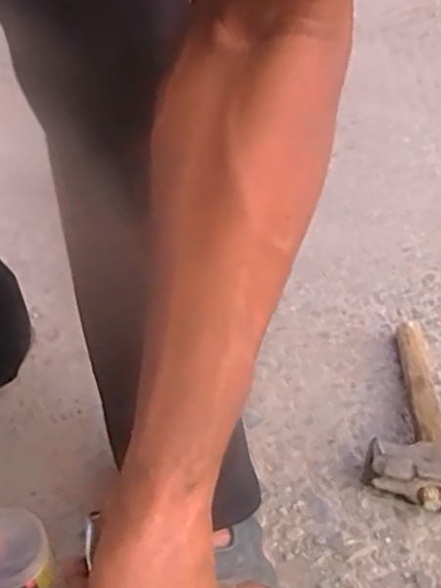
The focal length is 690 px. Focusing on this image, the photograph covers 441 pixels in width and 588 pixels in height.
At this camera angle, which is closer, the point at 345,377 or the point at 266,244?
the point at 266,244

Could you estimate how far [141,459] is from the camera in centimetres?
31.7

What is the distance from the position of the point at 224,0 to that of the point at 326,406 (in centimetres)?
60.8

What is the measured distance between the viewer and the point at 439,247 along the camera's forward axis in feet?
3.799

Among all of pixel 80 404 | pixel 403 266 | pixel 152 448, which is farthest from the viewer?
pixel 403 266

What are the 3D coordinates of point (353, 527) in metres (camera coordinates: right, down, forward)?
(0.140, 0.246, 0.708)

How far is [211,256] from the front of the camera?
318 mm

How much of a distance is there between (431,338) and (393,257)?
0.214 meters

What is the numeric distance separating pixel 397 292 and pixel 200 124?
2.572 feet

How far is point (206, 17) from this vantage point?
1.104 ft

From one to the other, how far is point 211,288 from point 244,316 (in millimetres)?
21

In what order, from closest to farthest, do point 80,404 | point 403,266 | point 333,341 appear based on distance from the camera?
point 80,404
point 333,341
point 403,266

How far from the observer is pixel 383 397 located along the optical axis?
86.9 centimetres

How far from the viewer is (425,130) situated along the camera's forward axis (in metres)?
1.505

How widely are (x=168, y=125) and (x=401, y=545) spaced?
53.4 cm

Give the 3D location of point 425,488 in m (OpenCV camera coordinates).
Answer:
(0.213, 0.202, 0.706)

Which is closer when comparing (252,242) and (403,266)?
(252,242)

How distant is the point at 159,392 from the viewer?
32.2 centimetres

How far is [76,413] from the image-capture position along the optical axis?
0.850m

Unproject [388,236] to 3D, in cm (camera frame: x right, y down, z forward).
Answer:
(28.2, -9.2, 120.0)

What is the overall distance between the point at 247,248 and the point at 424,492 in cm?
49.0

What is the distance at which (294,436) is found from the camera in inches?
32.01
